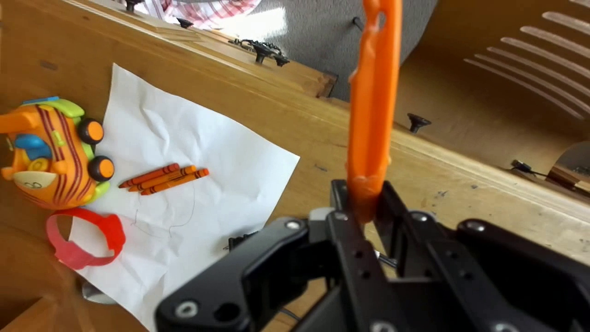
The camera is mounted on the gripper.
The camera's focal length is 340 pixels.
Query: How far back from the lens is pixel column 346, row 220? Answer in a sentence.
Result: It's roughly 12.5 centimetres from the lens.
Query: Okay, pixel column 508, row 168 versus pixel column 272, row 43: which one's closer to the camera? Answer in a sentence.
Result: Pixel column 508, row 168 is closer to the camera.
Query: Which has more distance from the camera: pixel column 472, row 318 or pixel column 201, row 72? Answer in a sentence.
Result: That's pixel column 201, row 72.
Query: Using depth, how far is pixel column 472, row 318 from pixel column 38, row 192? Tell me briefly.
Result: Roughly 40.7 centimetres.
